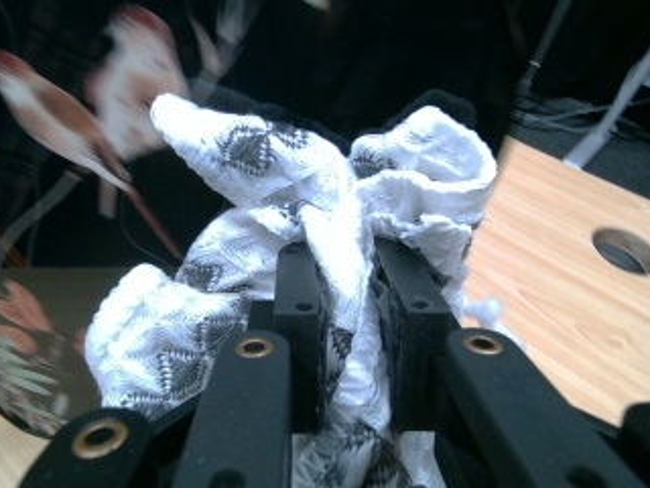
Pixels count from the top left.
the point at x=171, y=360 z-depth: 9 cm.
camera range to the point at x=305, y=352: 7 cm.
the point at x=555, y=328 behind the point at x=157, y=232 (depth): 17 cm.
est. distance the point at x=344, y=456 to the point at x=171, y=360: 4 cm.
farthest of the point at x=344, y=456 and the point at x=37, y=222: The point at x=37, y=222.
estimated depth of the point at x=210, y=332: 9 cm.
